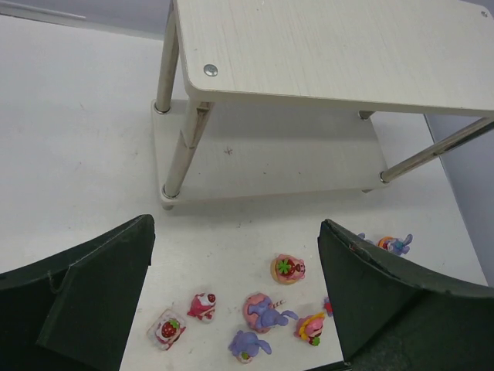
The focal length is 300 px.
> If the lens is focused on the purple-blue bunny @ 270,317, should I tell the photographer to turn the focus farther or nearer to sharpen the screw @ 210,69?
nearer
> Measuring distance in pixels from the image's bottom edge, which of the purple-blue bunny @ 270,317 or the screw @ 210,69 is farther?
the screw
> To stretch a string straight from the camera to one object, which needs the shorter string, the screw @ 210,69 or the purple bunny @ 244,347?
the screw
